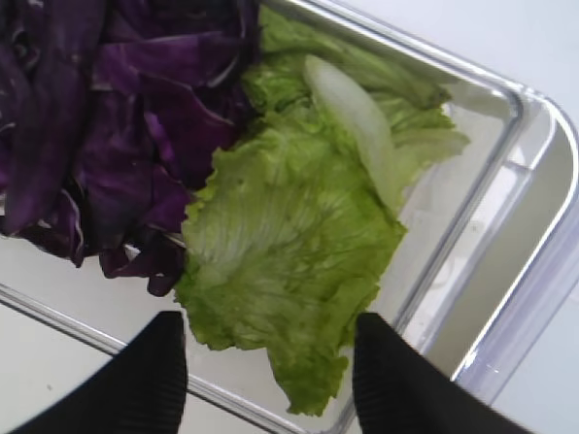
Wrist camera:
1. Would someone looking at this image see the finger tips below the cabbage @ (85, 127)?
yes
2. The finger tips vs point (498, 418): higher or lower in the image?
higher
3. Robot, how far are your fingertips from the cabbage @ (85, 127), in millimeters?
112 mm
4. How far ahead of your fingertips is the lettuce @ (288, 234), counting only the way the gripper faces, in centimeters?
6.5 cm
